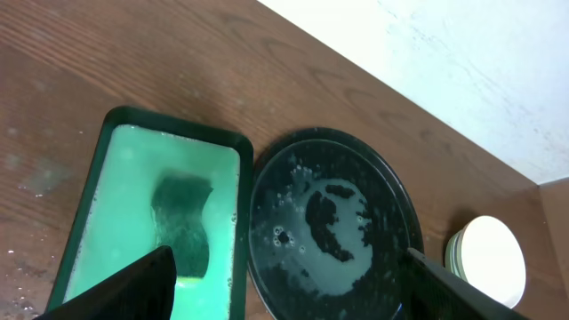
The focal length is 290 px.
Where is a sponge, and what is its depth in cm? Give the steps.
Location: (182, 222)
Opposite edges: (155, 225), (203, 227)
Size in pixels = sqrt((203 - 155)**2 + (227 - 225)**2) = 48 px
Actual size ~ 5.7 cm
Distance from the camera = focal length * actual size / size in pixels = 290 * 5.7 / 48 = 34.4 cm
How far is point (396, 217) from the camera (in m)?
0.55
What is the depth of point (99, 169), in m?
0.34
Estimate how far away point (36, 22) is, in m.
0.37
